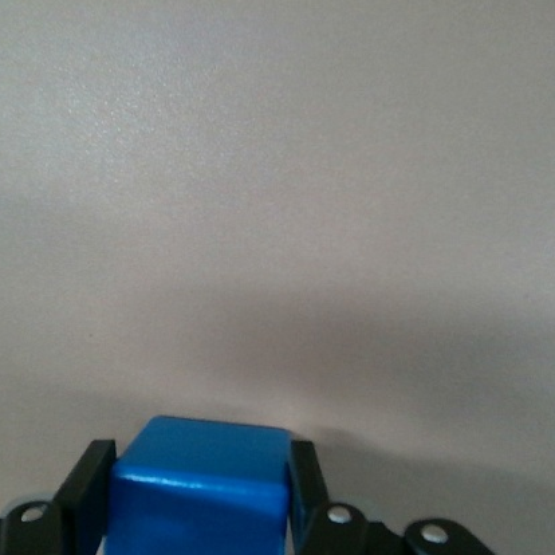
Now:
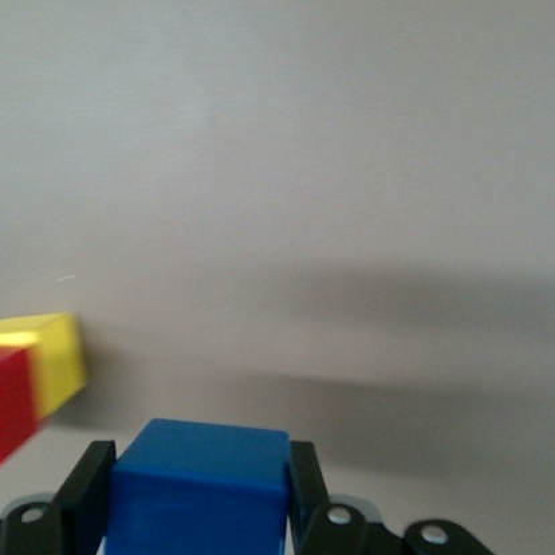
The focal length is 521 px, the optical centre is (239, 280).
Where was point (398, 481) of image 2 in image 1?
out of view
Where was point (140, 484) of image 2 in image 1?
moved
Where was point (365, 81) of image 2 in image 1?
[62, 122]
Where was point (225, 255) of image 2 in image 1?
out of view
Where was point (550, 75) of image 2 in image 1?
[335, 153]
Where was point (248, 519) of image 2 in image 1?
moved
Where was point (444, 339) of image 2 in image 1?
hidden
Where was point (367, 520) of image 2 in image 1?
on the gripper
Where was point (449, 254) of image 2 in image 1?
[165, 407]
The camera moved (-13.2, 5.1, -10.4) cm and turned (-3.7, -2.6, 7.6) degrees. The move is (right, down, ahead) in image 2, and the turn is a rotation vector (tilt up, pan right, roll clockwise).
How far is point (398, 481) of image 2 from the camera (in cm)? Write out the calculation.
In image 1: out of view, so can't triangulate
Depth by eye ≈ 32.1 cm
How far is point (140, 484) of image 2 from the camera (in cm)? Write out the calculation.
In image 1: it moved, so can't triangulate
Depth by eye ≈ 13.4 cm
